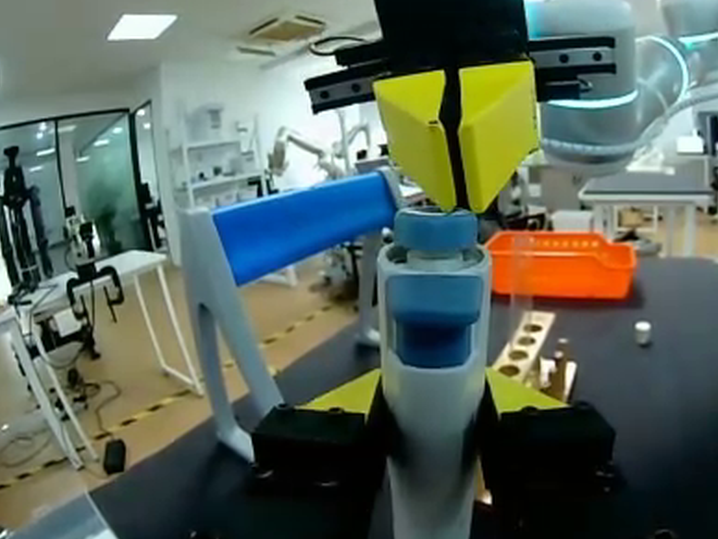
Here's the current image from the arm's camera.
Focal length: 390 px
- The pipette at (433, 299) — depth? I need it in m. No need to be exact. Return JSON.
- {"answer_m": 0.08}
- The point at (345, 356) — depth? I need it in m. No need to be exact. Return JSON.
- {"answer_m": 0.60}
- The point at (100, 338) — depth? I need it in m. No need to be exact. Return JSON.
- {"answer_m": 2.73}
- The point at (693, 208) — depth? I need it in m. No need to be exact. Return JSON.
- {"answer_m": 1.40}
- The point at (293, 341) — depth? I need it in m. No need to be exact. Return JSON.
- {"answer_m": 2.40}
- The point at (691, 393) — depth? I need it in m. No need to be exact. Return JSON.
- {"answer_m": 0.32}
